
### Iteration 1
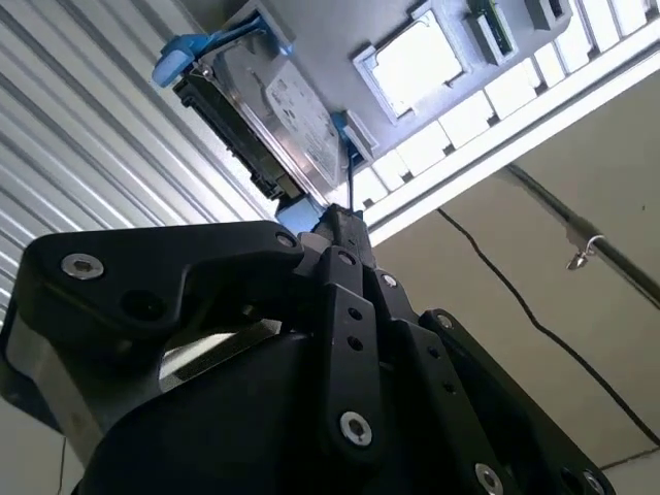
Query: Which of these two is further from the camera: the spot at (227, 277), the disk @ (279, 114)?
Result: The disk @ (279, 114).
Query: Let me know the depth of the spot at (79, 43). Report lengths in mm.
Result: Approx. 290 mm.
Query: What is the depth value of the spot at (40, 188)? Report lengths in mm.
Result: Approx. 349 mm.

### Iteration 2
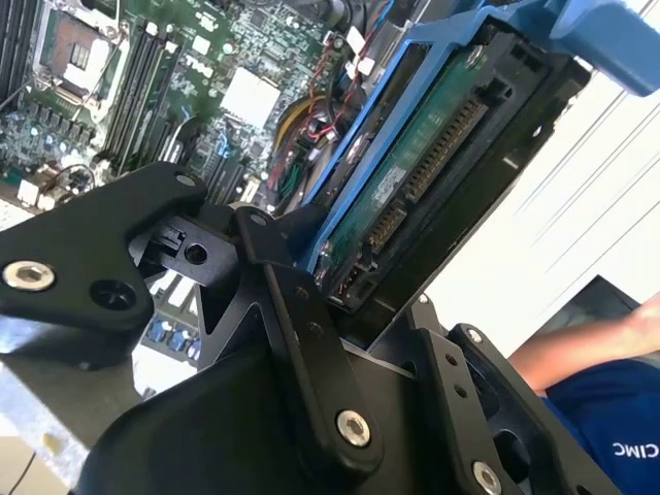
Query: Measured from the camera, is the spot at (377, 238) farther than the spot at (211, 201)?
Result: No.
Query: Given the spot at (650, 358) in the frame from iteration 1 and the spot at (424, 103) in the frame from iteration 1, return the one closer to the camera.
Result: The spot at (424, 103) in the frame from iteration 1.

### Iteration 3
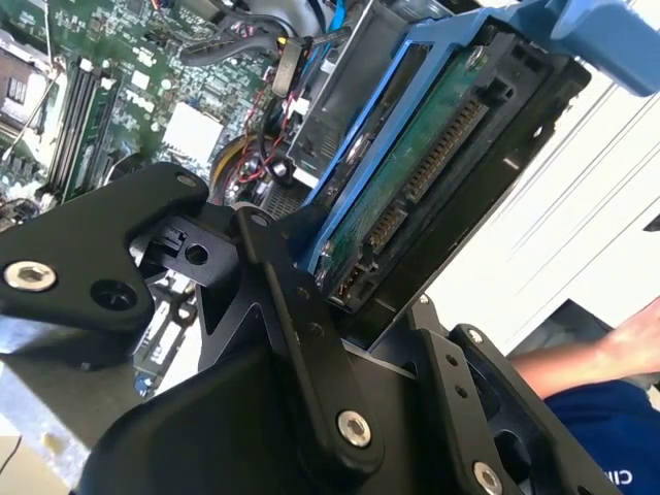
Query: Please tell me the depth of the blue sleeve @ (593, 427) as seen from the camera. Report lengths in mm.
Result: Approx. 697 mm.
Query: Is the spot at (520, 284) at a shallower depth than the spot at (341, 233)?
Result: No.
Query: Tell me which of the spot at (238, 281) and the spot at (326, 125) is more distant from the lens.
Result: The spot at (326, 125).
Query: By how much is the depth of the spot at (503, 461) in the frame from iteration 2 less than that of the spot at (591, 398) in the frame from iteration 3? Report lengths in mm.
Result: 642 mm.
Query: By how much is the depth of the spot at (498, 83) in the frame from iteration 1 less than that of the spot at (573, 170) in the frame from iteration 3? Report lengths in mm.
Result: 109 mm.
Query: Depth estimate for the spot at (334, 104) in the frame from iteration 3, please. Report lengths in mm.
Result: Approx. 284 mm.
